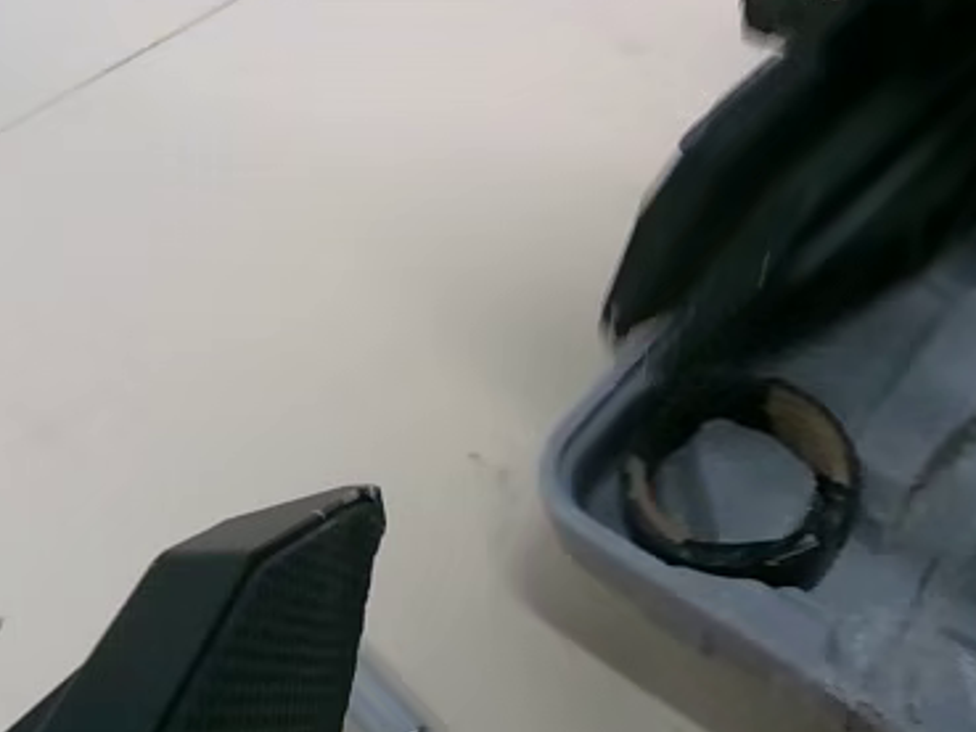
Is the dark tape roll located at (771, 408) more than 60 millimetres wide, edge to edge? no
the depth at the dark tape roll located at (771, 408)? 19.0 centimetres
